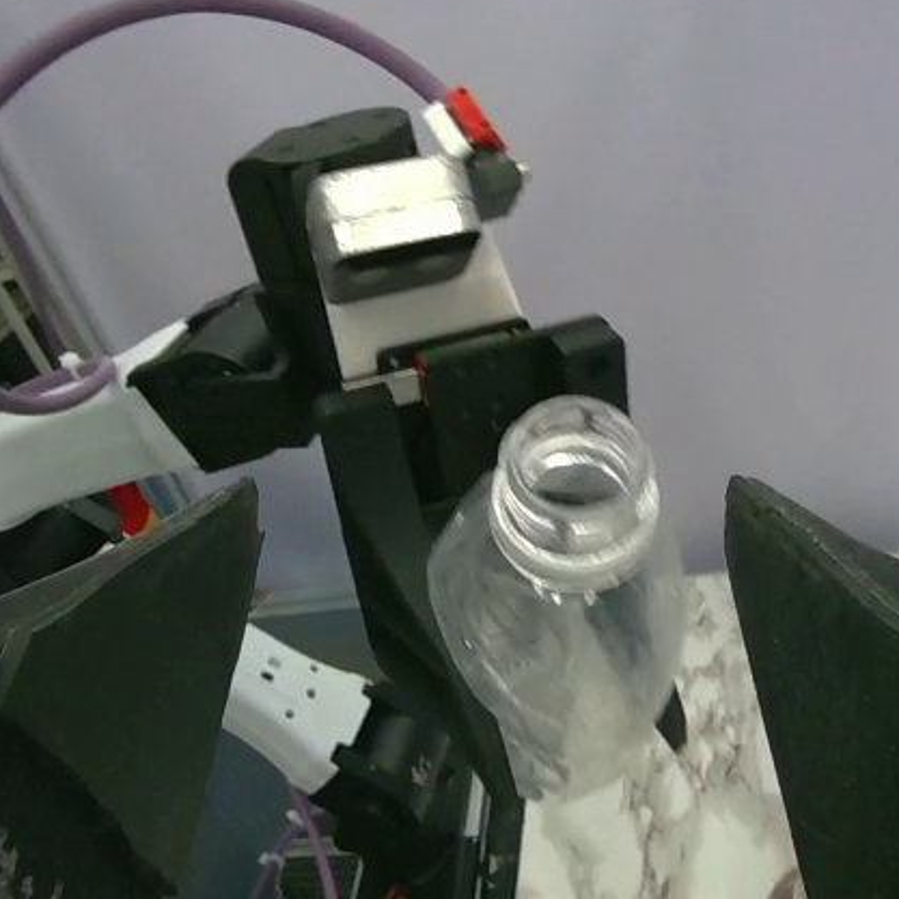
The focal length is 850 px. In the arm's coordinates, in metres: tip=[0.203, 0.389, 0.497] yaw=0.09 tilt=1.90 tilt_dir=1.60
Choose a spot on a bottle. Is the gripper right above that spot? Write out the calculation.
Bottle: at (555, 565)
Where the gripper would land: (506, 559)
Gap right in the picture ≈ 0.008 m
Gap up in the picture ≈ 0.000 m
Picture right, in the arm's axes = (cos(yaw), sin(yaw)) = (cos(0.09), sin(0.09)) = (0.996, 0.090)
Picture up, in the arm's axes = (-sin(yaw), cos(yaw)) = (-0.090, 0.996)
Move = gap right × picture right + gap up × picture up = 0.008 × (0.996, 0.090) + 0.000 × (-0.090, 0.996) = (0.008, 0.001) m
New position = tip + move = (0.203, 0.389) + (0.008, 0.001) = (0.211, 0.390) m
Length of the move = √(0.008² + 0.001²) = 0.008 m
Lined up (within 0.02 m)? 0.008 < 0.02, so yes
